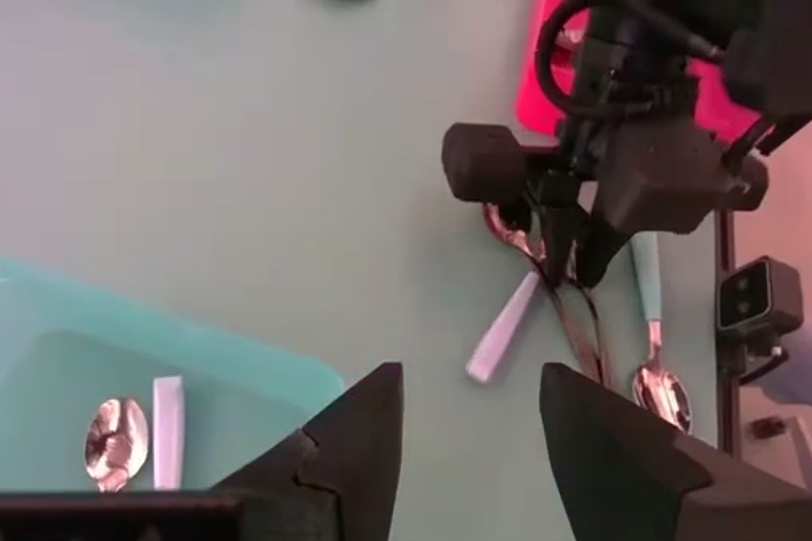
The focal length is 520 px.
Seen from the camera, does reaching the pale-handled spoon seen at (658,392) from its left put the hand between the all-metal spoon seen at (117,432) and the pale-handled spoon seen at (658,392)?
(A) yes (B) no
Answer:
A
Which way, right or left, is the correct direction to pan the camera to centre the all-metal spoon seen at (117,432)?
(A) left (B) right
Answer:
A
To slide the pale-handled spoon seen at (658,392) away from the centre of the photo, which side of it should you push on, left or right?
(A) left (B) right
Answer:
A
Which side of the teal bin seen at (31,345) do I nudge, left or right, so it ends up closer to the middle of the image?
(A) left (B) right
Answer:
A
